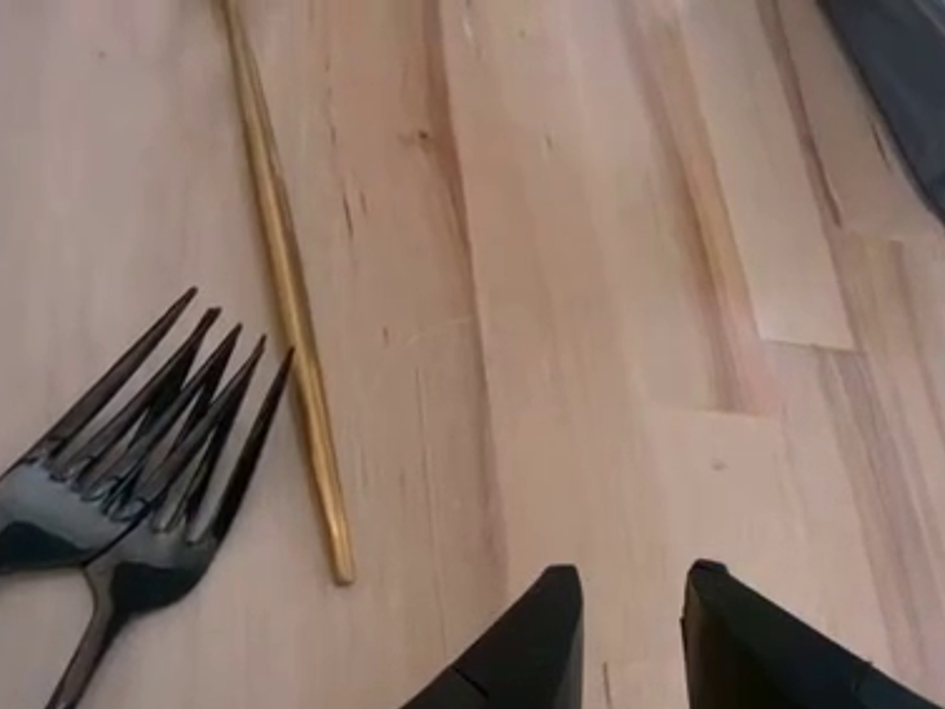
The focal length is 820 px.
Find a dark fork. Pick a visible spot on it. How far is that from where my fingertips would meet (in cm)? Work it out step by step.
Where the fingertips would meet: pixel (645, 594), depth ≈ 10.9 cm
Dark fork: pixel (149, 572), depth ≈ 14.6 cm
Forward = object depth - fingertip depth = 14.6 - 10.9 = 3.7 cm
Right of the fingertips ≈ -8.6 cm
Down from the fingertips ≈ 0.3 cm
Distance = √(forward² + right² + down²) = √(3.7² + (-8.6)² + 0.3²) = 9.4 cm
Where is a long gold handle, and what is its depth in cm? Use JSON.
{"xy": [249, 83], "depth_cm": 19.8}
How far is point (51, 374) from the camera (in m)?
0.153
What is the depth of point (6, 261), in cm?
15.7
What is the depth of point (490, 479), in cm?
18.8
